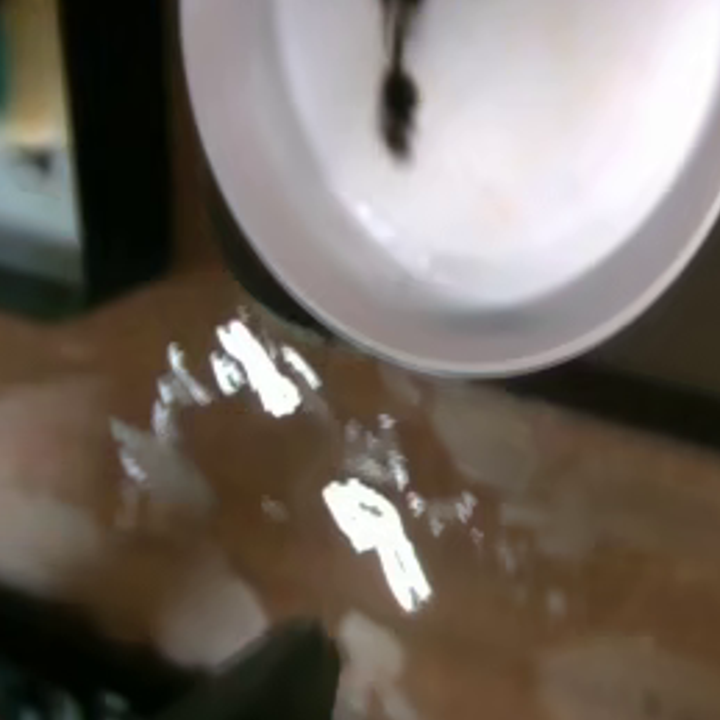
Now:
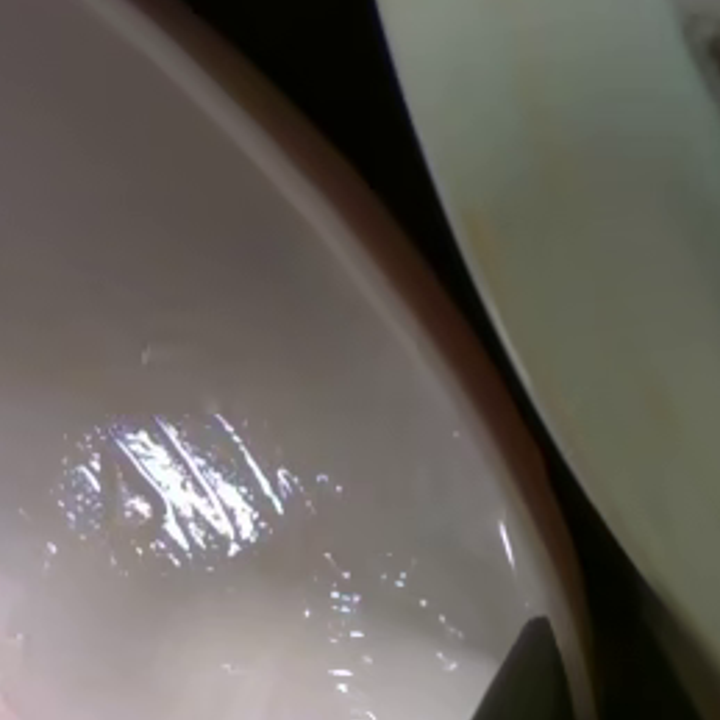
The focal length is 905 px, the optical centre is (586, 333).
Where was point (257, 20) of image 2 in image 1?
out of view
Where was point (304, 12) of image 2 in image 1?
out of view
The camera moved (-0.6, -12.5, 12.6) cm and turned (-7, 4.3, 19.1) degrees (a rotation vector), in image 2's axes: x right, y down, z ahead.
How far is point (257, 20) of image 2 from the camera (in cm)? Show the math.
Same point in image 1: out of view, so can't triangulate
Depth ~ 7.8 cm
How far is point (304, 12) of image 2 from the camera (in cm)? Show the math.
Same point in image 1: out of view, so can't triangulate
Depth ~ 7.7 cm
